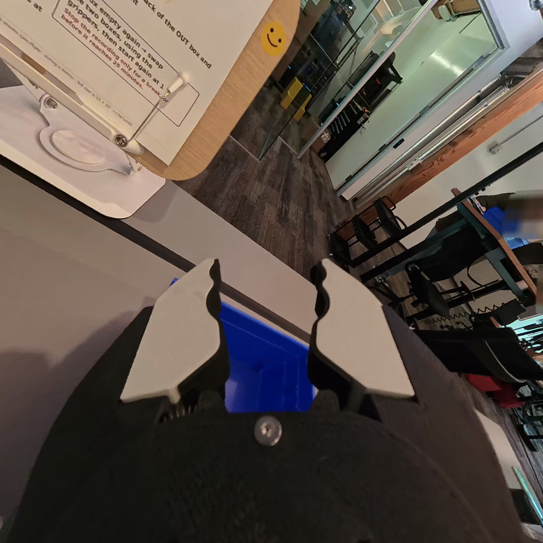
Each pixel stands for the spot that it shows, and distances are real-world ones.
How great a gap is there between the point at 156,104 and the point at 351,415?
290mm

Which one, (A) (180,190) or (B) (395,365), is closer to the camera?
(B) (395,365)

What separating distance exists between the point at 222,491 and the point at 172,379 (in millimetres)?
31

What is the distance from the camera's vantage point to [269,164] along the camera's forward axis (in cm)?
273.4

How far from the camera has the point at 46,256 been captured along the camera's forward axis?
0.861ft

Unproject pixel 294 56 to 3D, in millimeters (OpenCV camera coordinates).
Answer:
(462, -4260, 4512)

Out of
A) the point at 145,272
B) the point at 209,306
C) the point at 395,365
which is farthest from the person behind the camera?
the point at 145,272

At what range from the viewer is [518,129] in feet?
11.646

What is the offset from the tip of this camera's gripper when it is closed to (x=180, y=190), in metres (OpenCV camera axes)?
(-0.182, -0.158, 0.316)

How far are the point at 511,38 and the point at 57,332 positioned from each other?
4.501 m

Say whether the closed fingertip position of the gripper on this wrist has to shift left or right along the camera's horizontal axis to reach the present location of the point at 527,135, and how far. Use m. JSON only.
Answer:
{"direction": "right", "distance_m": 4.006}

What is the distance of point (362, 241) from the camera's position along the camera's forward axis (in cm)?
225.0

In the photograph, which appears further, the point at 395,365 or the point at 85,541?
the point at 395,365

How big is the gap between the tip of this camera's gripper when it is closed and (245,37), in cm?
23.2

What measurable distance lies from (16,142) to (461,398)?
49.6 cm

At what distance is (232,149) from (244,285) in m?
2.275

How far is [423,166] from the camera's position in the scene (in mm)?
2336

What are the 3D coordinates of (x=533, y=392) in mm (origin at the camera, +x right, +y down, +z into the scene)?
(4384, 2021, 3807)

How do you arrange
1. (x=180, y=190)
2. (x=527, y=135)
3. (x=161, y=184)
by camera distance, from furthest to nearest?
(x=527, y=135), (x=180, y=190), (x=161, y=184)

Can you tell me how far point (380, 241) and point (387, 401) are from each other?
189.52 inches

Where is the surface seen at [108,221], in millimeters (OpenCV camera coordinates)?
(-238, -72, 331)

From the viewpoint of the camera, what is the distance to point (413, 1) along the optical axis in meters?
3.151

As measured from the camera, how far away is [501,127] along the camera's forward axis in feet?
6.639

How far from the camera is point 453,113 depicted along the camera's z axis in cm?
336.2

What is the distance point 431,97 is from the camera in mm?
3143

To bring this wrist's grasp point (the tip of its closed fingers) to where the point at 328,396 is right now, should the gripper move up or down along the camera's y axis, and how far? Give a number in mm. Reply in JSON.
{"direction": "down", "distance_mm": 39}

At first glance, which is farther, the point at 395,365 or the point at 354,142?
the point at 354,142
